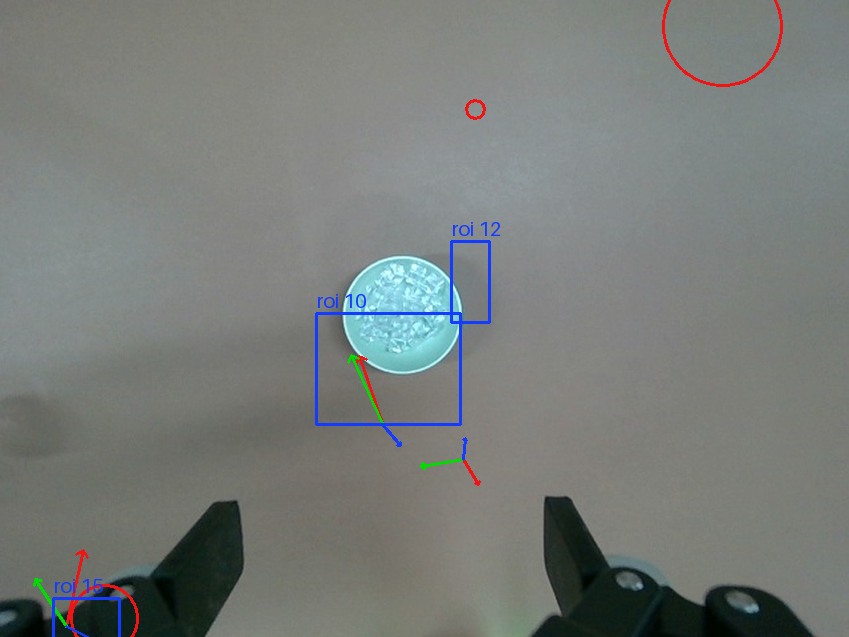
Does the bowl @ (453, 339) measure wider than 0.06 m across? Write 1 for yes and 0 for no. 1
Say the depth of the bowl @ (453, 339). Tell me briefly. Somewhere near 0.598 m.
